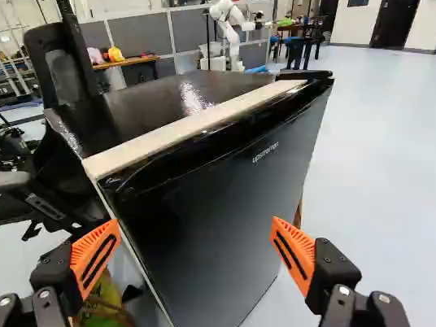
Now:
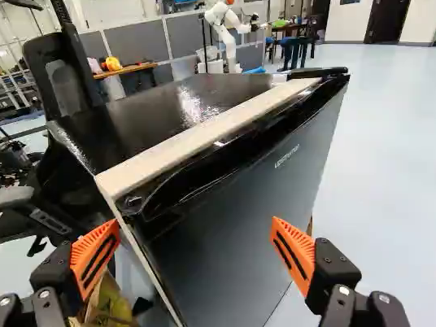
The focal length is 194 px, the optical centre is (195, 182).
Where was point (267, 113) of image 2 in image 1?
[251, 109]
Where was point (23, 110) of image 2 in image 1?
[24, 97]
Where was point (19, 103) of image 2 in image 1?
[20, 90]
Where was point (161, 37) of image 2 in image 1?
[165, 30]
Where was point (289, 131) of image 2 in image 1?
[270, 128]
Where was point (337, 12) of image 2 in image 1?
[344, 14]
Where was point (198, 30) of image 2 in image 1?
[203, 25]
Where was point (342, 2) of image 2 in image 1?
[349, 4]
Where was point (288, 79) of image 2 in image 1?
[276, 79]
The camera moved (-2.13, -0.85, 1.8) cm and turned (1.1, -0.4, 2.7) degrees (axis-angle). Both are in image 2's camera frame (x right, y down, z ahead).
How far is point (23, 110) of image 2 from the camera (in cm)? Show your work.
In image 1: (24, 97)
Lens distortion: too large to triangulate
Estimated depth ≈ 443.6 cm
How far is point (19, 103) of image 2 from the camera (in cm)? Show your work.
In image 1: (20, 90)
Lens distortion: too large to triangulate
Estimated depth ≈ 436.2 cm
